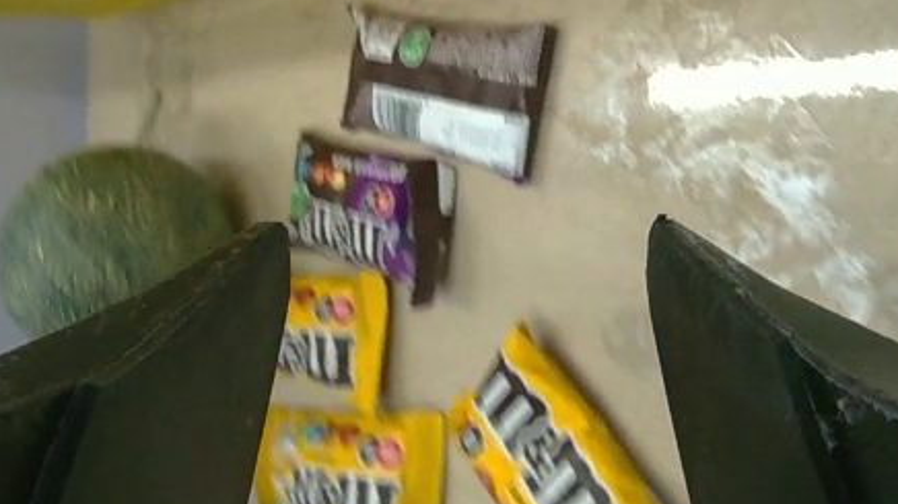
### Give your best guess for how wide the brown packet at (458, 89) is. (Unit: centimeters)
Around 5.2 cm.

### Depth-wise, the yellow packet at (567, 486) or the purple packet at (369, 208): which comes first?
The yellow packet.

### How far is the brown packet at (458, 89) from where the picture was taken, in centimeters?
Around 32.3 cm.

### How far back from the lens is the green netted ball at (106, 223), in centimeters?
Around 39.4 cm.

